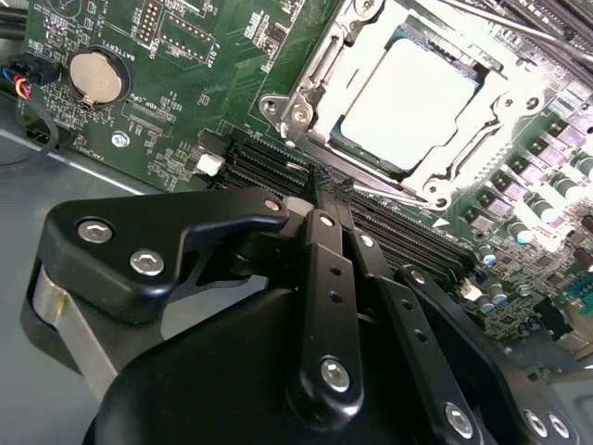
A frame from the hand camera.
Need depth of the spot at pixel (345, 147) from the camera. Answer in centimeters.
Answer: Roughly 16.1 centimeters.
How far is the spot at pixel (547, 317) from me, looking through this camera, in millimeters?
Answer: Roughly 209 millimeters.
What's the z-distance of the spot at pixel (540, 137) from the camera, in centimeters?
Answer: Roughly 16.0 centimeters.
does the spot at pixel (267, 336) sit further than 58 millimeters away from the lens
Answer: Yep.
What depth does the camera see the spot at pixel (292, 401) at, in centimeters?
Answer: Roughly 6.1 centimeters.
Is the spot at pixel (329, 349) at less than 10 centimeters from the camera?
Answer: Yep.
